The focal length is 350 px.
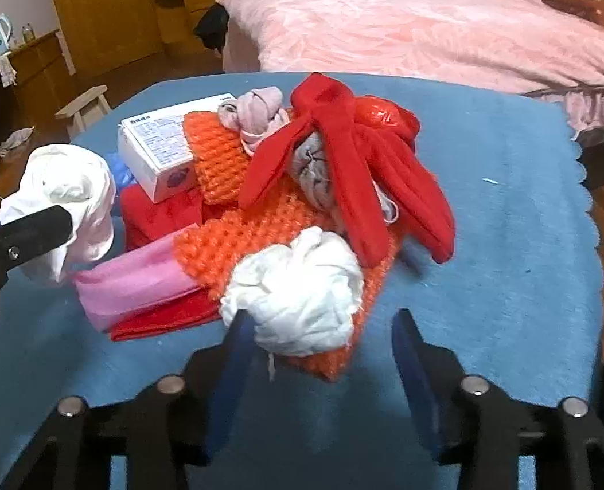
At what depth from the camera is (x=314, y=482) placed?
0.390 feet

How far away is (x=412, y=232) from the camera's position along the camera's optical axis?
0.17 metres

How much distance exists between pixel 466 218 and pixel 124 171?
238 millimetres

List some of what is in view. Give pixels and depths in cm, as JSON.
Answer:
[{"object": "pink folded sheet", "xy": [133, 282], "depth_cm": 16.5}, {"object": "white printed carton", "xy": [162, 143], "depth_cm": 21.1}, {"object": "red fabric strip", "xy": [368, 177], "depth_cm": 15.5}, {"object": "orange knitted cloth", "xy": [253, 223], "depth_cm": 19.3}]

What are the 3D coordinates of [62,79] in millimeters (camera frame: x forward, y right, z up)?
(1609, -1488, 986)

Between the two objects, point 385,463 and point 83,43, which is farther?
point 83,43

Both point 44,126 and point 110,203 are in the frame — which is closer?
point 110,203

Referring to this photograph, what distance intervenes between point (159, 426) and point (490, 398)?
0.231 feet

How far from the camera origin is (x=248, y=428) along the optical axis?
0.456ft

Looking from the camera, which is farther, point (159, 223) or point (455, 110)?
point (455, 110)

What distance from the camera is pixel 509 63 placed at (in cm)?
52.8

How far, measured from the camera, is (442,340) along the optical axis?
0.15 metres

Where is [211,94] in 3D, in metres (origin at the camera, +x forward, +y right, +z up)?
(0.414, -0.118, 0.193)

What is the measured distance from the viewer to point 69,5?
7.376 feet

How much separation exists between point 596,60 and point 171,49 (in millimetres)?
3164

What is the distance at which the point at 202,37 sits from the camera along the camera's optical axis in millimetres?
1556

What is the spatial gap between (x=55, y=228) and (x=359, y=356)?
151mm

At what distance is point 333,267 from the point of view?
12.6 centimetres
